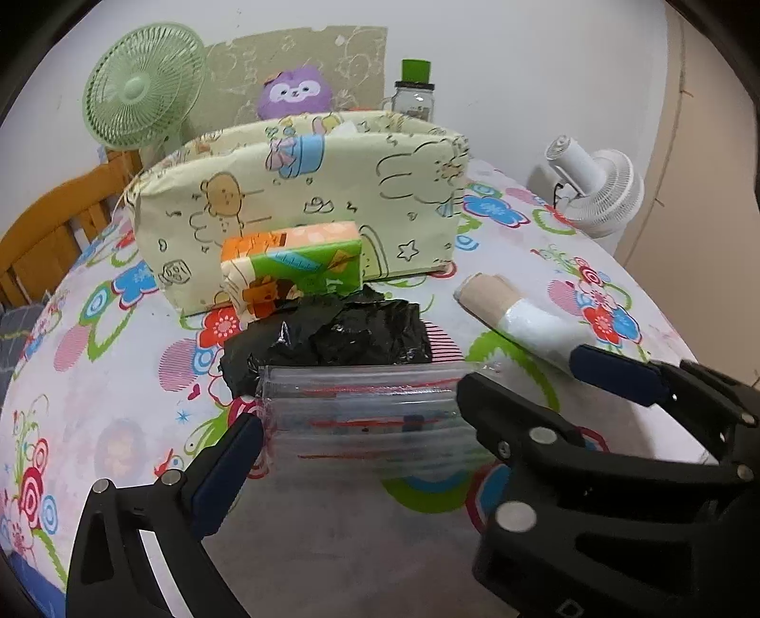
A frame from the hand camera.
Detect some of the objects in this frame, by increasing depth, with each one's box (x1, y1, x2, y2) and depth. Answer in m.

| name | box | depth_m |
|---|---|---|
| black plastic bag | [220, 286, 432, 397] | 0.123 |
| tissue packet | [221, 222, 362, 325] | 0.129 |
| white plastic roll | [496, 298, 595, 376] | 0.145 |
| purple plush toy | [257, 65, 332, 120] | 0.369 |
| glass bottle | [383, 59, 435, 122] | 0.387 |
| white fan | [546, 135, 644, 238] | 0.504 |

